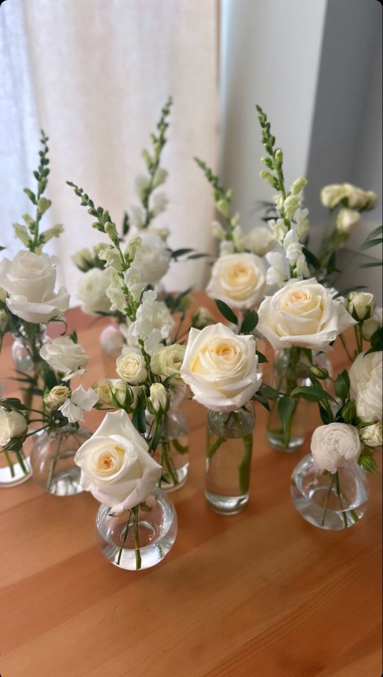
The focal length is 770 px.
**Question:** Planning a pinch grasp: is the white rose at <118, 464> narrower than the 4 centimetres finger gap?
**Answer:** no

